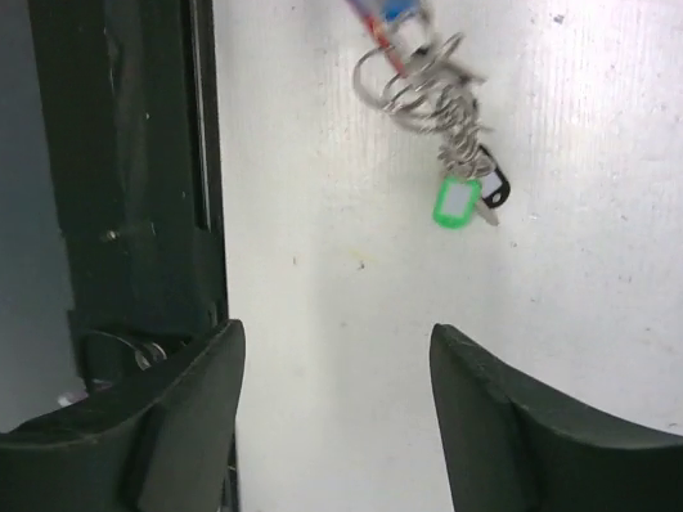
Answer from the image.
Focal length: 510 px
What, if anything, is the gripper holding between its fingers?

Nothing

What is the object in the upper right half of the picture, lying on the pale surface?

It is a bunch of keys with rings and coloured tags.

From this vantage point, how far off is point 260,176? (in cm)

roughly 36.6 cm

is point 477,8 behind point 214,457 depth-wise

yes

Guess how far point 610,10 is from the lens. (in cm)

roughly 28.0 cm

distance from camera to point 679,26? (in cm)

roughly 27.2 cm

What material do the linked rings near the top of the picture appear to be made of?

Metal

